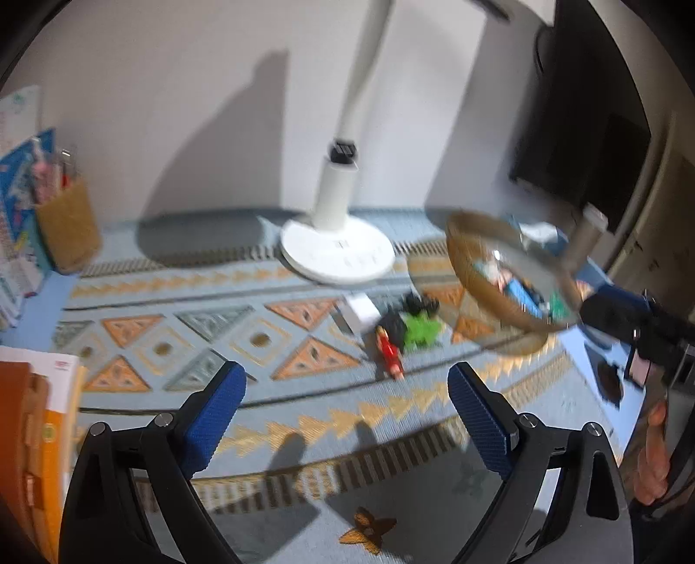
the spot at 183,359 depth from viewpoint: 8.2 in.
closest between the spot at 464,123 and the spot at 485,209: The spot at 464,123.
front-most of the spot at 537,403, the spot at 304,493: The spot at 304,493.
